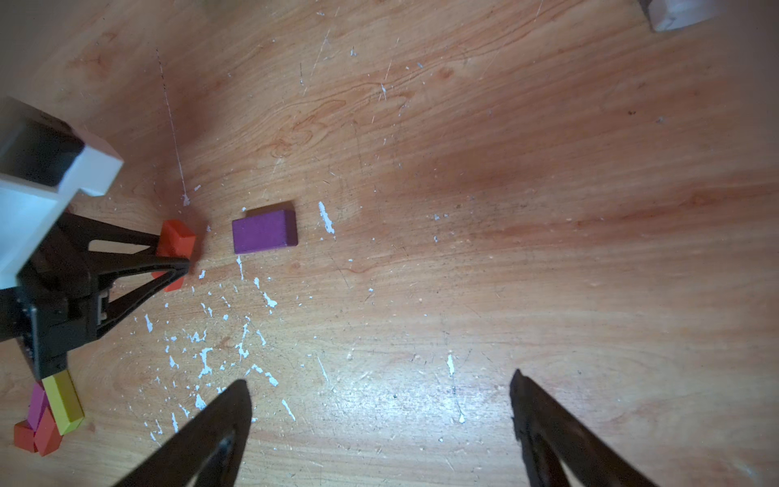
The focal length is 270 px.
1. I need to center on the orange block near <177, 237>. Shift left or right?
left
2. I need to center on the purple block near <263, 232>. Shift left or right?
left
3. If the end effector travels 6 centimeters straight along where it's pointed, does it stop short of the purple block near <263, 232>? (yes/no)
yes
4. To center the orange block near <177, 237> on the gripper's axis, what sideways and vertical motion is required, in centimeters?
left: 20.1 / down: 3.1
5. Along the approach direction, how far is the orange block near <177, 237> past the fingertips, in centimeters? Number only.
17.4
